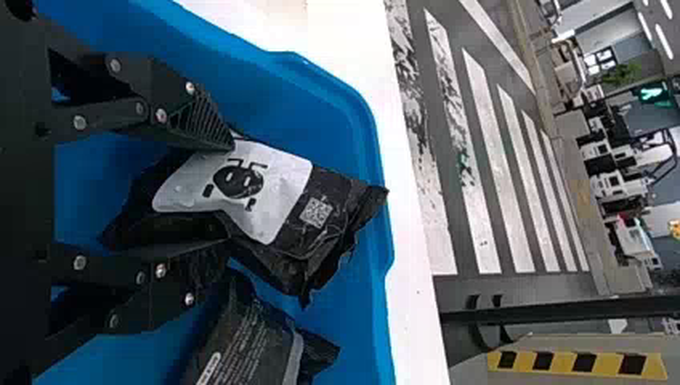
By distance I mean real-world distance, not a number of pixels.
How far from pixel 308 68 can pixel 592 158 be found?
9190 mm

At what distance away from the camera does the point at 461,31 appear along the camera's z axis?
11.651 ft

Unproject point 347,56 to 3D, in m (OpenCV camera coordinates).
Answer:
(0.002, -0.150, 0.390)

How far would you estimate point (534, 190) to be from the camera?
156.26 inches

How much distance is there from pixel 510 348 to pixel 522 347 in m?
0.076

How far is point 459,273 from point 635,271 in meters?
4.888

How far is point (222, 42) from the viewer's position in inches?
6.98

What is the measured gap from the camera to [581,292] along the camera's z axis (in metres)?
4.288

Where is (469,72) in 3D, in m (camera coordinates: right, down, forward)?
(1.198, -1.145, 3.364)

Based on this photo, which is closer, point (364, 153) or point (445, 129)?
point (364, 153)

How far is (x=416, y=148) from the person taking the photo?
2112 mm

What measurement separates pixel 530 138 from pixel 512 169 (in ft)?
4.363

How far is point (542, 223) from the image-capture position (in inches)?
150.97

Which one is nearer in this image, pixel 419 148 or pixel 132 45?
pixel 132 45

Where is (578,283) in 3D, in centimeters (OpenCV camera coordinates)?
(289.1, 114.7, 429.1)

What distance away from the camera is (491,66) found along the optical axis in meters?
4.112

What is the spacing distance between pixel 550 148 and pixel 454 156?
3.985 metres

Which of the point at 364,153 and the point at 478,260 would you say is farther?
the point at 478,260

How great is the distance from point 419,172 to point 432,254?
479mm

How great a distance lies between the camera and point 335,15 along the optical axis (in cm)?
40.4

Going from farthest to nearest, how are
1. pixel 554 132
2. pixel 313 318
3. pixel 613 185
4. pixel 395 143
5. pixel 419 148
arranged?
1. pixel 613 185
2. pixel 554 132
3. pixel 419 148
4. pixel 395 143
5. pixel 313 318

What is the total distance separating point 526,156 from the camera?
4.176 m

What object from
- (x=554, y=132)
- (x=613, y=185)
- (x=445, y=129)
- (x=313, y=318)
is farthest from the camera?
(x=613, y=185)
